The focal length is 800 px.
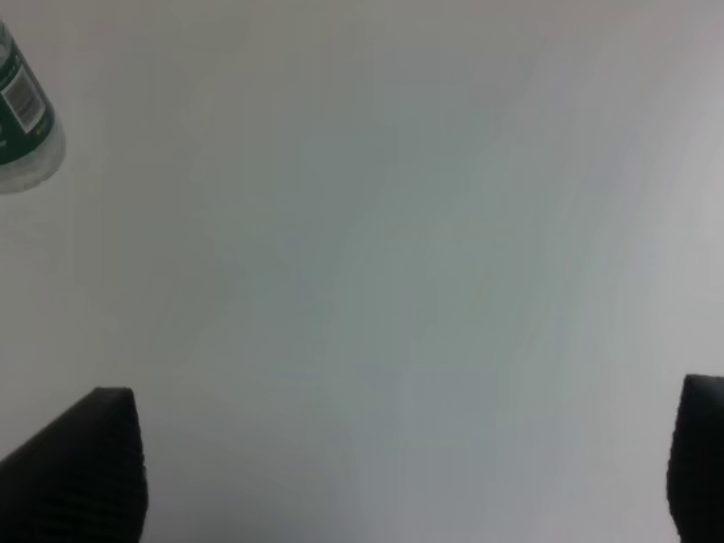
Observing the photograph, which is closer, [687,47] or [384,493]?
[384,493]

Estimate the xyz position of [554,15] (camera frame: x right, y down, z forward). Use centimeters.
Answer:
(12.2, -16.3, 50.7)

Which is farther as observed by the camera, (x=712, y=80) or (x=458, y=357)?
(x=712, y=80)

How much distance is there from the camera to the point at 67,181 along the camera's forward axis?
0.455m

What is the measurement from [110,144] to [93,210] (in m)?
0.050

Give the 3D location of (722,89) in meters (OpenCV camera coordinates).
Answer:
(0.207, -0.105, 0.458)

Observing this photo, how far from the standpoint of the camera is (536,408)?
35.4 centimetres

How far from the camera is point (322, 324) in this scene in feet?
1.272

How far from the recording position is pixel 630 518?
323mm

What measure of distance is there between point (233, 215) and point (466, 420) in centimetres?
17.0

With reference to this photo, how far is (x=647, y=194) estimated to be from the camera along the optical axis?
418 millimetres

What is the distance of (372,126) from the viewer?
0.463 m

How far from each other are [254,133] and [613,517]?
282 millimetres

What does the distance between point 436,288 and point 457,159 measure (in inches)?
3.44

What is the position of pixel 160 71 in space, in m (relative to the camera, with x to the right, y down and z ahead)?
(-0.126, -0.125, 0.504)

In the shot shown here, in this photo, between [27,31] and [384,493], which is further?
[27,31]

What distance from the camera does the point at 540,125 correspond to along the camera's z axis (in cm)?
45.3

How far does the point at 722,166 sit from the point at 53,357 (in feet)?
1.162

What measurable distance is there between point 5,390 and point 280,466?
0.137 metres

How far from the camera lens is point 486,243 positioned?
0.409 m

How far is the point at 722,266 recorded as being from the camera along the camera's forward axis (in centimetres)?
38.9
